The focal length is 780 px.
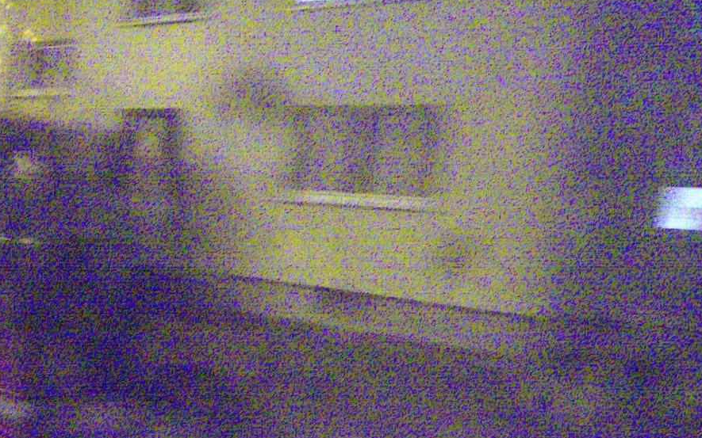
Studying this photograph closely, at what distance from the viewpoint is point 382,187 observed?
456 inches

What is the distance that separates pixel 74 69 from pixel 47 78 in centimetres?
261

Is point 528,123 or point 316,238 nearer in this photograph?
point 528,123

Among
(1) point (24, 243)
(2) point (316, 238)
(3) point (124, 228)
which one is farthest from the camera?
(2) point (316, 238)

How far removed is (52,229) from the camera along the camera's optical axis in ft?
9.88

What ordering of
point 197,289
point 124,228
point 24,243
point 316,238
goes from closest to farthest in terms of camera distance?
point 24,243, point 197,289, point 124,228, point 316,238

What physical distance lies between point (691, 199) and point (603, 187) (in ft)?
3.96

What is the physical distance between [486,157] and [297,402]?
182 inches

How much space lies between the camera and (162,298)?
3.04 metres

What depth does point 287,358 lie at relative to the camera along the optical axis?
864 centimetres

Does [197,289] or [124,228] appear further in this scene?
[124,228]

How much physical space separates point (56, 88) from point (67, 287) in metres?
13.5

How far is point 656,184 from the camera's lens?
11.9m

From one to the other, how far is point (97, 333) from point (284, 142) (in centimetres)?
938

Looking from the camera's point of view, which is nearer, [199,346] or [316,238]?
[199,346]

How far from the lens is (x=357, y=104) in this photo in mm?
11505

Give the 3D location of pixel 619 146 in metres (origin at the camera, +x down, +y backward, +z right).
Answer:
(-0.98, -12.15, 3.87)

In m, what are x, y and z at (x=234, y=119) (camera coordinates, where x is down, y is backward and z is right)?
(-1.51, -12.29, -1.86)

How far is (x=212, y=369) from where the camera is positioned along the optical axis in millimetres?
3325

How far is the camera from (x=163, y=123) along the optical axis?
13.8m

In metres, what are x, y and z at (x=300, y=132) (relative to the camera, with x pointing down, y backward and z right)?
(-1.29, -12.31, -0.82)

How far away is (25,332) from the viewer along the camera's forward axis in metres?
2.26

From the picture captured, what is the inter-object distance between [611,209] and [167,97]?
7130mm
